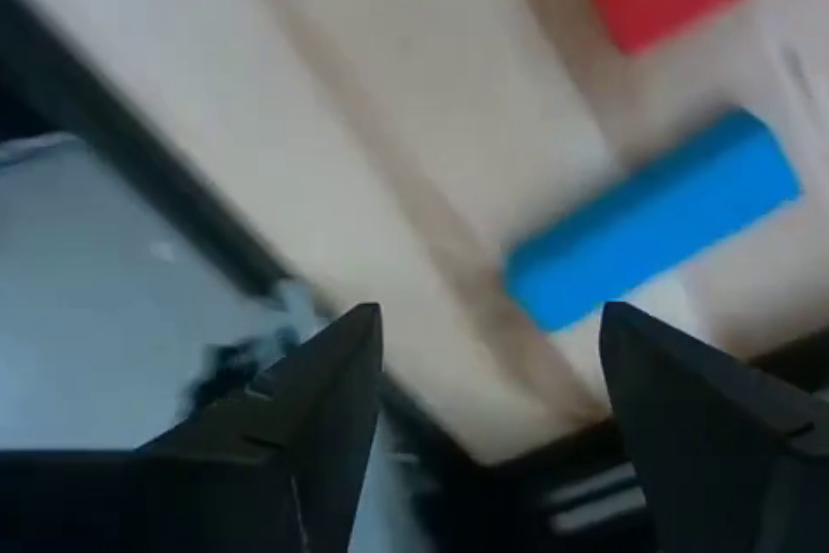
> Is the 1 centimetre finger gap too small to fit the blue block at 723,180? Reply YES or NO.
YES.
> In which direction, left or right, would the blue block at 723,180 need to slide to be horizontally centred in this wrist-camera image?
Left.
